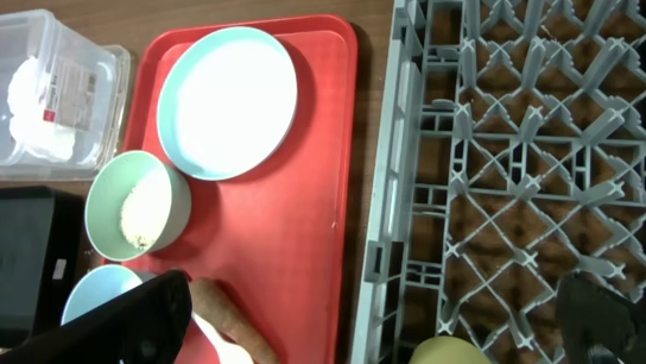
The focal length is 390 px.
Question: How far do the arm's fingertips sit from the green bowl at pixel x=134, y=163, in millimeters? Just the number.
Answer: 437

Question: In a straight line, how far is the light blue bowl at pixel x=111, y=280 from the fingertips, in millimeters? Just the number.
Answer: 434

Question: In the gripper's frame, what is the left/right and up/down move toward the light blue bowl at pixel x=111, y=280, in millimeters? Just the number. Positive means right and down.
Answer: [-282, 226]

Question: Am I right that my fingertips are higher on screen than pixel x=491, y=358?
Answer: yes

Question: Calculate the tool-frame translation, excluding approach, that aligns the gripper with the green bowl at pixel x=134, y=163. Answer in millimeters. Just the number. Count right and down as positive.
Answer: [-274, 125]

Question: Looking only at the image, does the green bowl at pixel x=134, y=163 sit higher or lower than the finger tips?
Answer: higher

